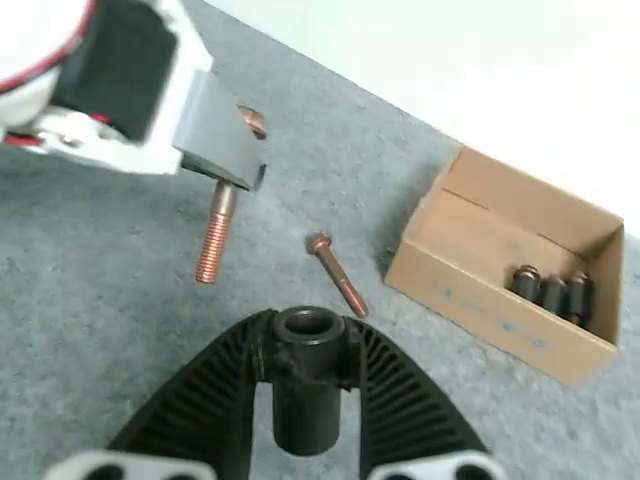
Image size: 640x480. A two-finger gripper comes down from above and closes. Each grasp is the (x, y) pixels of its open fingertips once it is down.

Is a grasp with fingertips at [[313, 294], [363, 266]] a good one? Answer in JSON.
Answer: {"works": false, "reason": "blocked"}

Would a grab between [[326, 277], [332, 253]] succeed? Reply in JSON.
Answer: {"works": false, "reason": "finger_hits_object"}

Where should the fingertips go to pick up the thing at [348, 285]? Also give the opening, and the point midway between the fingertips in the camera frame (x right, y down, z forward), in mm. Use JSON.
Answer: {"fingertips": [[315, 270], [343, 260]], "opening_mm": 26, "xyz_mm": [-2, 19, 346]}

